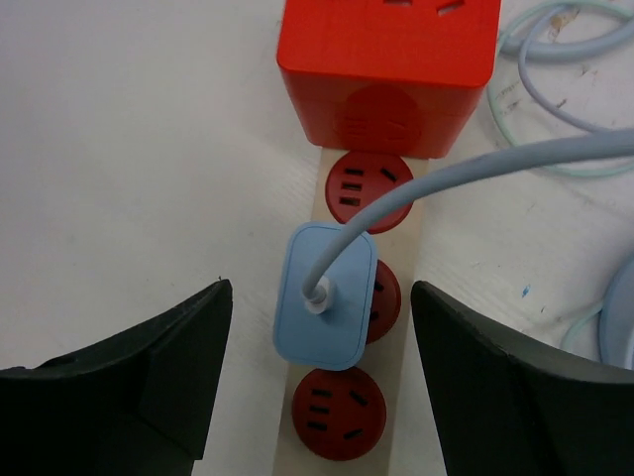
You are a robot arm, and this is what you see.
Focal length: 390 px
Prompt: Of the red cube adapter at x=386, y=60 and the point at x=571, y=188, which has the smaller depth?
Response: The red cube adapter at x=386, y=60

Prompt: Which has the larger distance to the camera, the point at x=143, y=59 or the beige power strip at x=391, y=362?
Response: The point at x=143, y=59

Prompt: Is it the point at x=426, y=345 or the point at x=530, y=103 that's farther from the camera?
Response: The point at x=530, y=103

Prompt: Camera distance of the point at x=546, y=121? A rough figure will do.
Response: 18 centimetres

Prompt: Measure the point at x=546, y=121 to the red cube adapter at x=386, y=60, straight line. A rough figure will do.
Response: 12 centimetres

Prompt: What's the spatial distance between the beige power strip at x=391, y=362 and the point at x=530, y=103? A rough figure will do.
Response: 14 centimetres

